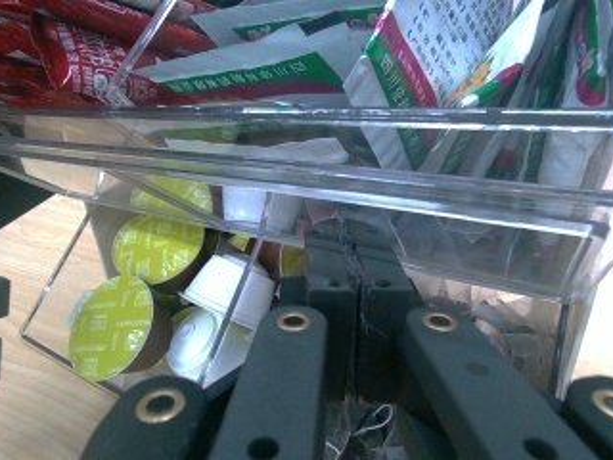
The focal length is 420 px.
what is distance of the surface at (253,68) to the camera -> 4.6 in
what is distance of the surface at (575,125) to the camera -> 2.2 in
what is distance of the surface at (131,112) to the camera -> 4.5 in
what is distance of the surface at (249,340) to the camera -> 8.4 in
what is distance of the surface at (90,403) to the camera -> 11.2 in
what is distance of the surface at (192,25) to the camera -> 5.6 in
